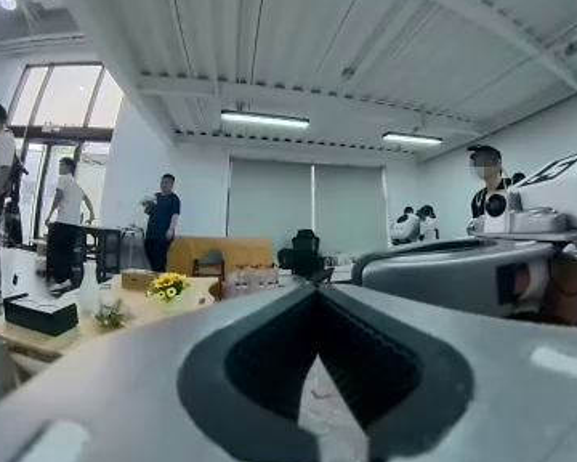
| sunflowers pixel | <169, 286> |
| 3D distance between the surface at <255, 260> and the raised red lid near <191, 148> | No raised red lid in this image |
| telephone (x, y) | Telephone not visible |
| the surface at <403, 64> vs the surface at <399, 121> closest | The surface at <403, 64> |
